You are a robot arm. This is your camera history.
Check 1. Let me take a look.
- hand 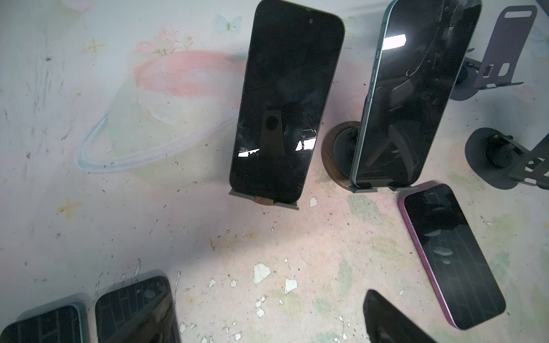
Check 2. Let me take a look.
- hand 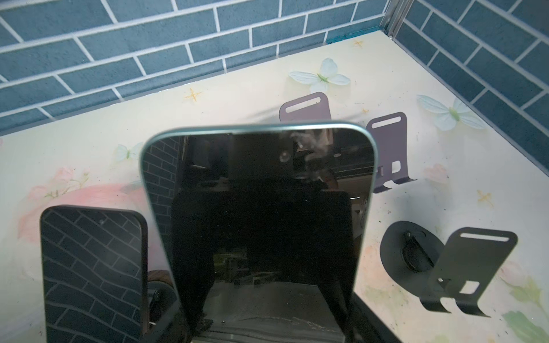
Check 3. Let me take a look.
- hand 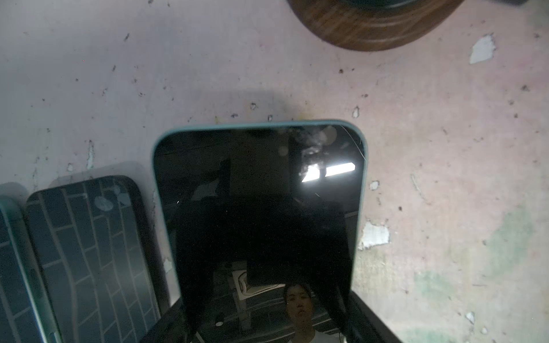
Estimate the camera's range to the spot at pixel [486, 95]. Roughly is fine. 0.10m
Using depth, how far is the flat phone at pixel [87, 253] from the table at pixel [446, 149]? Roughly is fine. 0.20m
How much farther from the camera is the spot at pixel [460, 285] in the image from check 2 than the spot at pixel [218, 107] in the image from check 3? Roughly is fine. 0.07m
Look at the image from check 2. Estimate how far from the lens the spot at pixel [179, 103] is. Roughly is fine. 0.36m
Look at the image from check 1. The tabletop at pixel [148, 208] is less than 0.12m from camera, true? no
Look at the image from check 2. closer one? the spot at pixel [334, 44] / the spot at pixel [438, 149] the spot at pixel [438, 149]
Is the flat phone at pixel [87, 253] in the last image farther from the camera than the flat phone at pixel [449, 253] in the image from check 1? no
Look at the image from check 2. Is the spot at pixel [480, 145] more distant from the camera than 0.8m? no
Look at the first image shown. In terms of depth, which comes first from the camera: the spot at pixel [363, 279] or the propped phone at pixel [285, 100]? the propped phone at pixel [285, 100]
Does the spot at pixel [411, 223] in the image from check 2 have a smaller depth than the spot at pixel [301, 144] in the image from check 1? no
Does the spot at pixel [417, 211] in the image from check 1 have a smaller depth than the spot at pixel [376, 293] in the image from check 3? no
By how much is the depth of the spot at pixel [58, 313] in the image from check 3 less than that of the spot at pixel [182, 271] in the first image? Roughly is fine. 0.09m
